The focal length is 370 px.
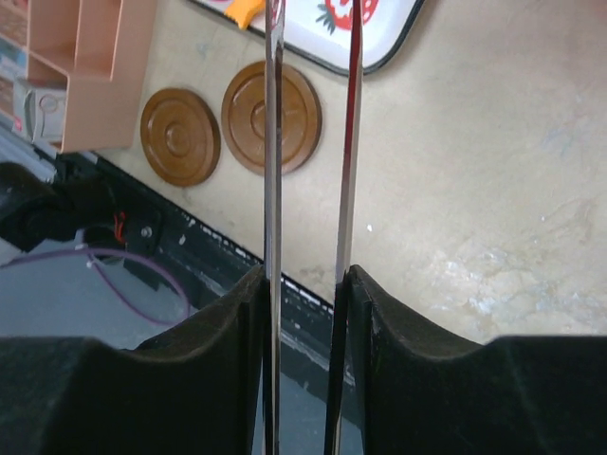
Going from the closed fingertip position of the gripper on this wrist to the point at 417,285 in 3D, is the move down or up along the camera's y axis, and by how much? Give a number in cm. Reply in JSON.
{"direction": "down", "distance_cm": 3.5}

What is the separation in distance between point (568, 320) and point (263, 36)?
36.1cm

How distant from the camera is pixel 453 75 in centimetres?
29.6

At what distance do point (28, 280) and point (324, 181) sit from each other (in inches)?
23.17

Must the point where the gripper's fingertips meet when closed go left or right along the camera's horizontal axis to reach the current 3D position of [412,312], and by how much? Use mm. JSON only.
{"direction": "right", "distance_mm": 27}

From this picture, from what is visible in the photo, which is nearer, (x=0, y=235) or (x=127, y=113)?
(x=0, y=235)

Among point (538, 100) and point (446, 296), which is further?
point (446, 296)

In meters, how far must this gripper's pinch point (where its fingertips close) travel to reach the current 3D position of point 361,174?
0.218

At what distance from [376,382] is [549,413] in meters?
0.052

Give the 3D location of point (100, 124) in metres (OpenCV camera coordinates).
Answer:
(-0.233, -0.120, 0.410)

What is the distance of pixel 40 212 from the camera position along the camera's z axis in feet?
1.249

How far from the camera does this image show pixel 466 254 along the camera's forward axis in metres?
0.328

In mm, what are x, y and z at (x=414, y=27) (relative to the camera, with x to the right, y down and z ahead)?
(85, -167, 299)

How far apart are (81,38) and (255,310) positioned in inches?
16.18

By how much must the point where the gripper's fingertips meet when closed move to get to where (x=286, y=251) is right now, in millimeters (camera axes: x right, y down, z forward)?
(-24, 5, 258)

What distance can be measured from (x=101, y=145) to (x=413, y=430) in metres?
0.467

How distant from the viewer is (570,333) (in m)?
0.309

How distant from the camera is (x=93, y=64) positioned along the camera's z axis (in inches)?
15.69

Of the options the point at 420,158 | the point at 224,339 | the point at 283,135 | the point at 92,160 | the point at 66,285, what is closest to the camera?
the point at 224,339

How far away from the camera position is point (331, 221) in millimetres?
375

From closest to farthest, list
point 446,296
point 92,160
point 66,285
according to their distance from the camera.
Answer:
1. point 446,296
2. point 92,160
3. point 66,285

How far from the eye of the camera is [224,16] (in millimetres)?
348

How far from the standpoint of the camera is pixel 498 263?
0.318m

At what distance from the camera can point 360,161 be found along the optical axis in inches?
13.66

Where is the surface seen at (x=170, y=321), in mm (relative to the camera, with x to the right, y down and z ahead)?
(-193, 124, 513)

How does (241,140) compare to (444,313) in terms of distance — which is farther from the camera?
(241,140)

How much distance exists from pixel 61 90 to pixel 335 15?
274 mm
